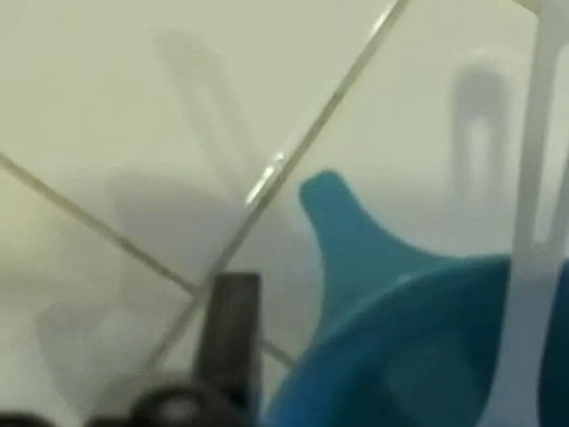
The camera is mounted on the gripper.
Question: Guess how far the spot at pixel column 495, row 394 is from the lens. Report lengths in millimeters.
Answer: Approx. 231 millimeters

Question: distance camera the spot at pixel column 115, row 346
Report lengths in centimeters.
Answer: Approx. 25.1 centimeters

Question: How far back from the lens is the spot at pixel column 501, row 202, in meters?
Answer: Approx. 0.251 meters

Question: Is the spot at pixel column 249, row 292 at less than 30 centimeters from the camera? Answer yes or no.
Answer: Yes

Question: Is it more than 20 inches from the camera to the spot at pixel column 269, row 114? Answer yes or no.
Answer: No

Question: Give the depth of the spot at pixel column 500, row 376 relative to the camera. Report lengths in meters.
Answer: Approx. 0.232 meters

